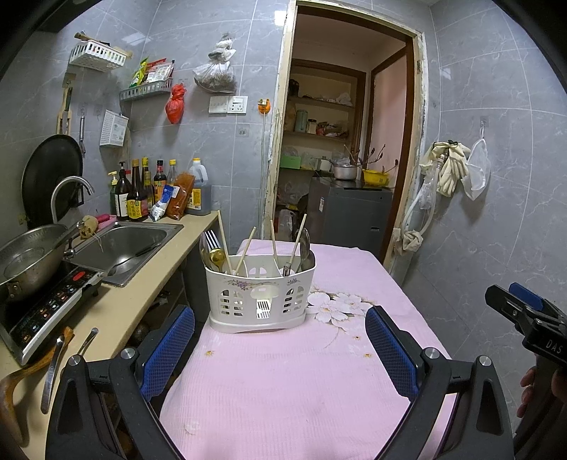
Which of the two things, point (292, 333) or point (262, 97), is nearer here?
point (292, 333)

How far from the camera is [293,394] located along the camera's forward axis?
26.4cm

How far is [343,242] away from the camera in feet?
4.905

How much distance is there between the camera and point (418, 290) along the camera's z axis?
99.5 centimetres

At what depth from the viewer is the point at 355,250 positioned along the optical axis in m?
0.759

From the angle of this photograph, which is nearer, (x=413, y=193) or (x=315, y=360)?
(x=315, y=360)

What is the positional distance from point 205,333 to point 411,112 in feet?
4.298

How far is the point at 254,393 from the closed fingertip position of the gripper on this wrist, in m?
0.222

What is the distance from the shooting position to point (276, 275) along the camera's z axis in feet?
1.347

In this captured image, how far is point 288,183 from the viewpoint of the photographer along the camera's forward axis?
86.17 inches

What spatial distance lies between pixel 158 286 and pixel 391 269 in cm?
116.7

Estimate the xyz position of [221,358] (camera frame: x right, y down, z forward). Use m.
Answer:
(-0.096, 0.183, 0.312)

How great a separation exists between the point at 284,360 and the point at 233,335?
0.337 ft

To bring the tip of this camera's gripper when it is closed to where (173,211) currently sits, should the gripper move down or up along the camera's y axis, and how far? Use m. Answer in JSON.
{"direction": "up", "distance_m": 0.183}

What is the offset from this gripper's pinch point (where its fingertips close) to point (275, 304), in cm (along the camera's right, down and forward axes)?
(-0.8, 6.5, 23.1)

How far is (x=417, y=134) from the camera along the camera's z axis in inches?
33.45

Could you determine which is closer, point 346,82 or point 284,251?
point 284,251

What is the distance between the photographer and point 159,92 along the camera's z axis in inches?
27.63

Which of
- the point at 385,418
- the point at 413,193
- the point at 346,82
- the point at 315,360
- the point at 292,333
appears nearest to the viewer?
the point at 385,418

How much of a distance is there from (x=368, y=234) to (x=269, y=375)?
137.8cm

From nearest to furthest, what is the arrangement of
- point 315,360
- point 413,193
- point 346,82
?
point 315,360 < point 413,193 < point 346,82

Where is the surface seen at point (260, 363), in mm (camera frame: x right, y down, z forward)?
(-31, 190, 314)

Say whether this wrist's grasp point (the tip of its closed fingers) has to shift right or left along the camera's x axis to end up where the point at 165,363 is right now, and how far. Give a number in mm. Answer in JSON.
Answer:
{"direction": "left", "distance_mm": 46}

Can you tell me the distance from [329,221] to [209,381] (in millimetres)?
1289

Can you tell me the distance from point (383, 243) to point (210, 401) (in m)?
1.233

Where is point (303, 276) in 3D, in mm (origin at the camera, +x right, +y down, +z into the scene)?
(38, 50, 357)

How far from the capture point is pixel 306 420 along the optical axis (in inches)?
8.73
